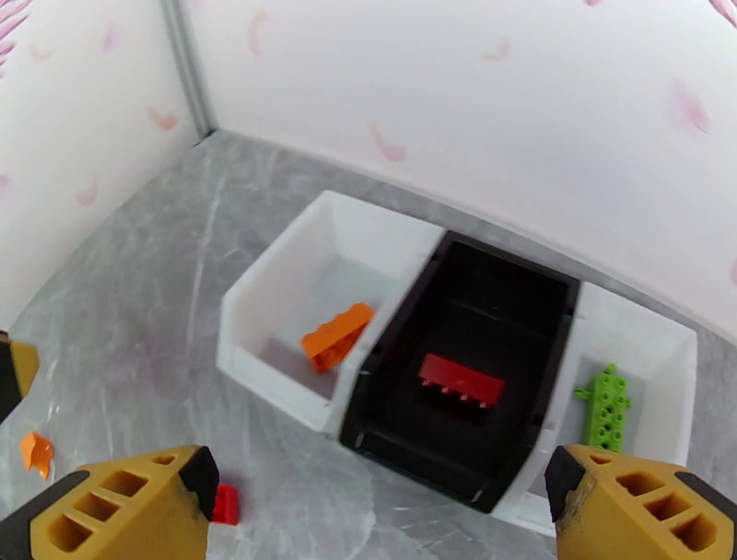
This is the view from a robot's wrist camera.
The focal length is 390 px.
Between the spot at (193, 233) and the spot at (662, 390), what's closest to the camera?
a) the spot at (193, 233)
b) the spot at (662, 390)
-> b) the spot at (662, 390)
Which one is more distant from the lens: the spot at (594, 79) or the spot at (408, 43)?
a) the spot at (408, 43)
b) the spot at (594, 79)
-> a) the spot at (408, 43)
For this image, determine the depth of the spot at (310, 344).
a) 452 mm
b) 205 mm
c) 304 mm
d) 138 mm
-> c) 304 mm
